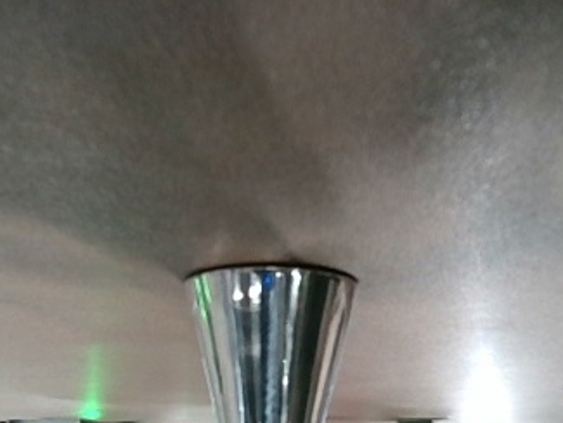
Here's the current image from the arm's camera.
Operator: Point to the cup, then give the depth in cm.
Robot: (271, 352), 13.6 cm
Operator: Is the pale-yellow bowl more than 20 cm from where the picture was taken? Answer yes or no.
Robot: not in view
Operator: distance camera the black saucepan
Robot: not in this picture
